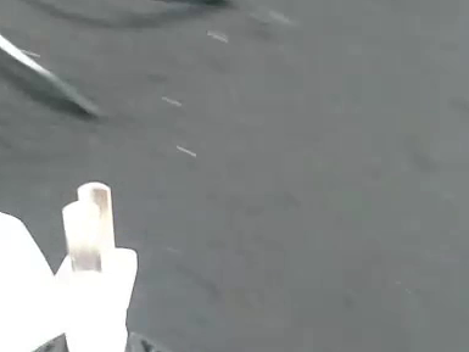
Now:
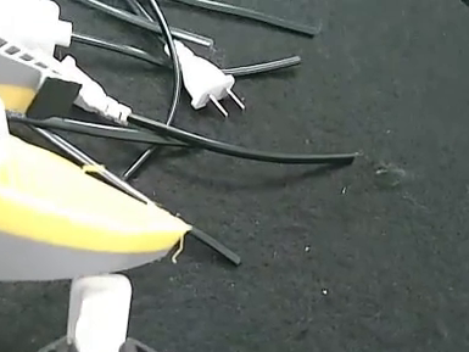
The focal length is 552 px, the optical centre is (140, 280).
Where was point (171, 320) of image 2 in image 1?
[16, 174]
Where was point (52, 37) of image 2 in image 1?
out of view
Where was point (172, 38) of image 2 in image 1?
out of view
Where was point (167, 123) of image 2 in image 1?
out of view
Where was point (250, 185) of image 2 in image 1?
[113, 22]
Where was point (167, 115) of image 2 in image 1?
out of view
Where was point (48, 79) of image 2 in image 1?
out of view
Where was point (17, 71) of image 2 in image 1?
out of view
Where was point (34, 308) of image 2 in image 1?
out of view
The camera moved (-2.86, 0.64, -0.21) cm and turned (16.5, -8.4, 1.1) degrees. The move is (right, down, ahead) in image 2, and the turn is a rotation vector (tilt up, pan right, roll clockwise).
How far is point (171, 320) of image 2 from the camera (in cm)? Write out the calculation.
In image 1: (16, 174)
Lens distortion: small
With the camera's turn undone = (16, 174) rotated by (-16.5, 8.4, -1.1) degrees = (100, 337)
Disparity in x = 100 - 171 = -71 px
Pixels from centre = 100 - 140 = -40 px
Depth = (focal length · move right - pixels from centre · move ahead) / disparity = (552 · (-2.86) - (-40) · (-0.21)) / (-71) = (-1578.72 - 8.4) / (-71) = -1587.12 / (-71) = 22.4 cm
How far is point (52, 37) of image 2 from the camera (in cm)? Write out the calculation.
In image 1: out of view, so can't triangulate
Depth by eye ≈ 26.4 cm
